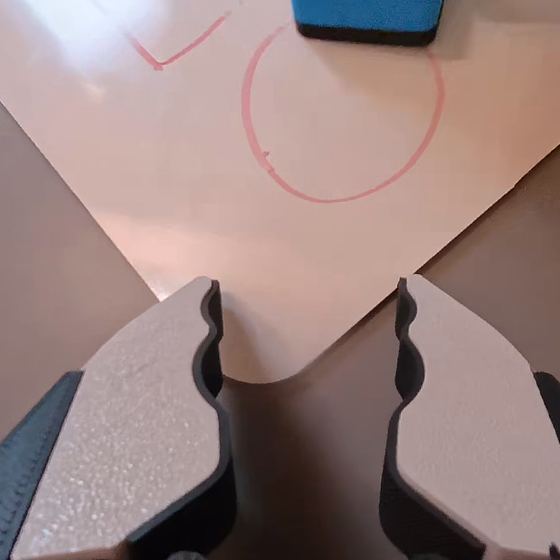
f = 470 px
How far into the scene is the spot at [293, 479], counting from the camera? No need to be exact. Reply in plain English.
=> 13 centimetres, roughly.
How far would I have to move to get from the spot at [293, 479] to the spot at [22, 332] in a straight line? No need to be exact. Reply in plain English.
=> Estimated: 10 centimetres.
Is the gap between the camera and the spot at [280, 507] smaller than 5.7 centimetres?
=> no
